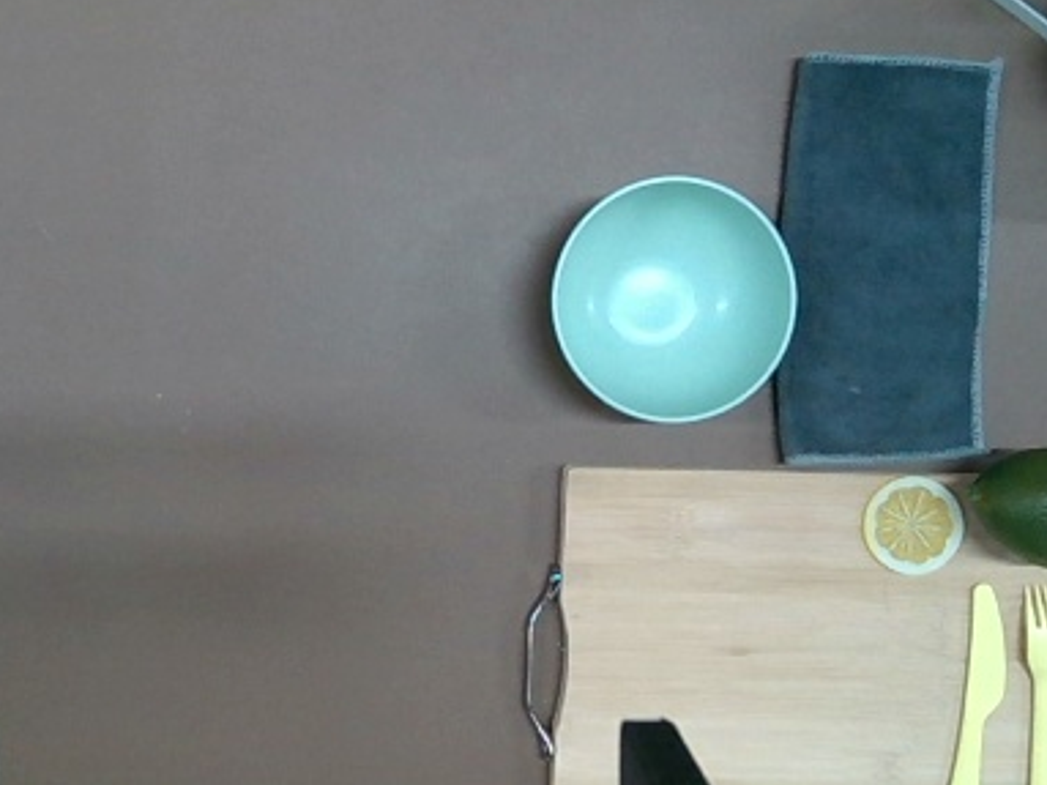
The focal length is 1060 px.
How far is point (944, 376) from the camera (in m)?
0.62
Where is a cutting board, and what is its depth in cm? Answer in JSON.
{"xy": [731, 608], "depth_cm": 61.9}
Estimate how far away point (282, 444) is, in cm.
62.5
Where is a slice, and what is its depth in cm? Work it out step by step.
Location: (911, 526)
Edge pixels: (862, 525), (963, 525)
Apparent span = 963 − 862 = 101 px
Actual span ≈ 5.9 cm
Depth = focal length × actual span ÷ apparent span = 1060 × 5.9 ÷ 101 = 61.9 cm
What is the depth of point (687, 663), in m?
0.62
